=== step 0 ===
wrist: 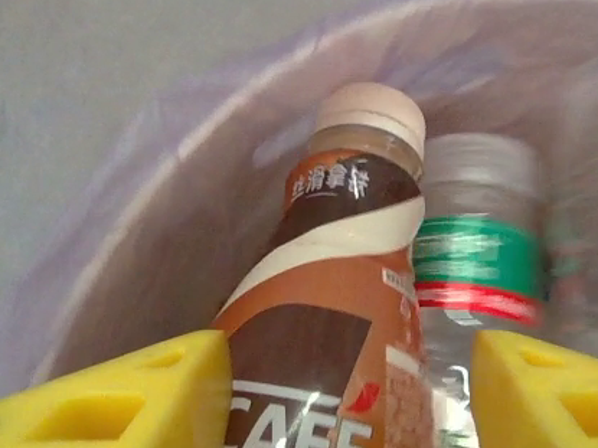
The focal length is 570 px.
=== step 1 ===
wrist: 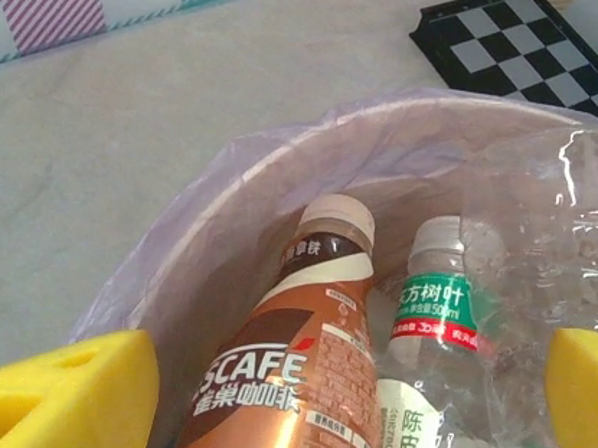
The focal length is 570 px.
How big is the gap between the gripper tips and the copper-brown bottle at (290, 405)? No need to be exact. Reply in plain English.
Distance from the fingertips to the copper-brown bottle at (290, 405): 7 cm.
